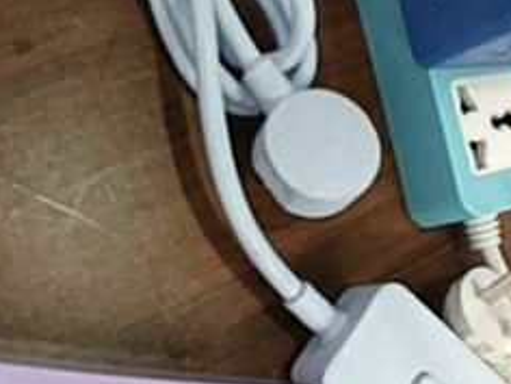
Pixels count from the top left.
**Question:** What's the white plug at x=315, y=155's width? Give it in millimeters. Return JSON.
**Answer:** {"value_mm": 35}

**Question:** Along the viewing direction, how far away is the white plug at x=315, y=155? Give it in millimeters. Return JSON.
**Answer:** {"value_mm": 210}

